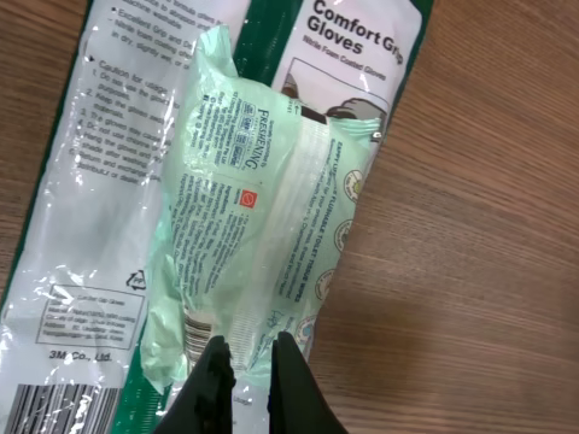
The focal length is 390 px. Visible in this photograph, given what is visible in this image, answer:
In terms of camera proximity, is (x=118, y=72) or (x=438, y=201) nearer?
(x=118, y=72)

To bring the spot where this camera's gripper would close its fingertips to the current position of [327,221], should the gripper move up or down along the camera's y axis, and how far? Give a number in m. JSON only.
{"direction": "up", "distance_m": 0.032}

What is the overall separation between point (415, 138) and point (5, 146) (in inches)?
7.21

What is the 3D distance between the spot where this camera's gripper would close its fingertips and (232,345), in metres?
0.049

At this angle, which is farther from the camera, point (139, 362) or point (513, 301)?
point (513, 301)

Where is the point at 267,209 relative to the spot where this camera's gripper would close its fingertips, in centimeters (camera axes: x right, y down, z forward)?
(0.2, -3.7, 3.9)

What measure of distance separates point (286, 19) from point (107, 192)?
96 millimetres

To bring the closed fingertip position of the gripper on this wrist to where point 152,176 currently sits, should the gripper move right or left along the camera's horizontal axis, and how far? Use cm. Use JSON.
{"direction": "left", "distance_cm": 4.1}

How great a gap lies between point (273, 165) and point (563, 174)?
0.718ft

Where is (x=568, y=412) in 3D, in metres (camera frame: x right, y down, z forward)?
(0.203, 0.144, 0.304)

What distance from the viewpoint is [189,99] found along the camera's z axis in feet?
0.424

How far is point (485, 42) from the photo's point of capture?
217 millimetres

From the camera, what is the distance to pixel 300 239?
0.465ft

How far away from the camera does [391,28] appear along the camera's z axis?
0.176 metres

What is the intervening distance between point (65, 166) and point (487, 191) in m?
0.218

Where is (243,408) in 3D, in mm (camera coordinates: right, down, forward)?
(-20, 83, 168)

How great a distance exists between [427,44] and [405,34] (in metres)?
0.025

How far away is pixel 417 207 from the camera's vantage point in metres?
0.215

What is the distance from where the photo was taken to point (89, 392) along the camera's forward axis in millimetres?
141

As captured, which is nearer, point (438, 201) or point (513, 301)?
point (438, 201)

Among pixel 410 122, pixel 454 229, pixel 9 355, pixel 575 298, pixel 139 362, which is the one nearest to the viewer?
pixel 9 355

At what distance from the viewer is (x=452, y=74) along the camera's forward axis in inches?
8.31

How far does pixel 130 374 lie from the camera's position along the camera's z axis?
0.487ft

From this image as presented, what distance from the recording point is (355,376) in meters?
0.214

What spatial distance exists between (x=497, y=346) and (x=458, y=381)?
3.5 centimetres

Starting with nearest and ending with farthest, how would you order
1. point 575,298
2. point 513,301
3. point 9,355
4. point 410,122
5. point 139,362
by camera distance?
point 9,355, point 139,362, point 410,122, point 513,301, point 575,298

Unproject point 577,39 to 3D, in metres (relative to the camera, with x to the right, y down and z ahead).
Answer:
(0.169, -0.105, 0.246)
